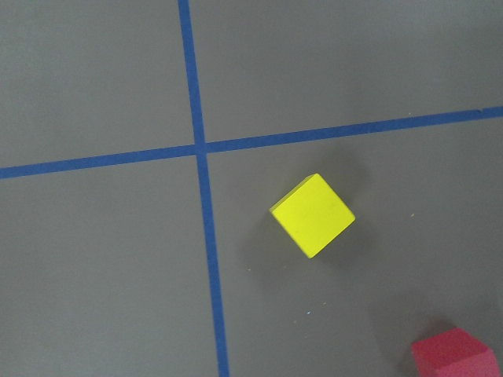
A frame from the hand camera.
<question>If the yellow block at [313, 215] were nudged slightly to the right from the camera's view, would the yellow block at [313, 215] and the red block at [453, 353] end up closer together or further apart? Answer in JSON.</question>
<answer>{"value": "closer together"}</answer>
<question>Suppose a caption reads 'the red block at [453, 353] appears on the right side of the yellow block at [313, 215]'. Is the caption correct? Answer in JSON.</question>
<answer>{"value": "yes"}</answer>
